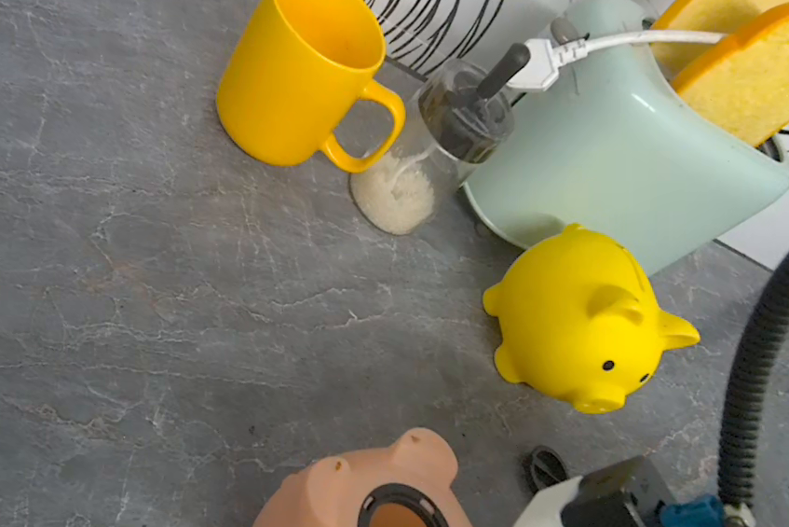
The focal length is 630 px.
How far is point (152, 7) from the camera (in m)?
0.449
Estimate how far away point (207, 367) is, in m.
0.342
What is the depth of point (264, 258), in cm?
39.6
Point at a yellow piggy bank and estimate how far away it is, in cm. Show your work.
Location: (574, 307)
Edges: (514, 382), (642, 270)
Size in the image = √((642 − 514)² + (382 − 270)²) = 170 px
Actual size ≈ 11.1 cm
Depth = focal length × actual size / size in the image = 630 × 11.1 / 170 = 41.1 cm
